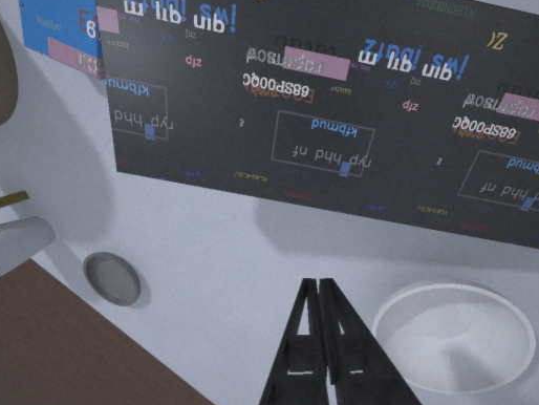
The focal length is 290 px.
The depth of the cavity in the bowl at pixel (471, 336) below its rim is 1 inch.
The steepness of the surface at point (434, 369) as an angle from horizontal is 55°.
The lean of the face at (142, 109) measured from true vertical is 76°.
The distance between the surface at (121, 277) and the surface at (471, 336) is 13 inches.
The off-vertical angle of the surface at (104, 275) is 90°.
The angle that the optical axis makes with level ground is 60°.
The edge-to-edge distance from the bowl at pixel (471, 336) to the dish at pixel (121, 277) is 9 inches.
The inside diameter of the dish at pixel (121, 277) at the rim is 2 inches.
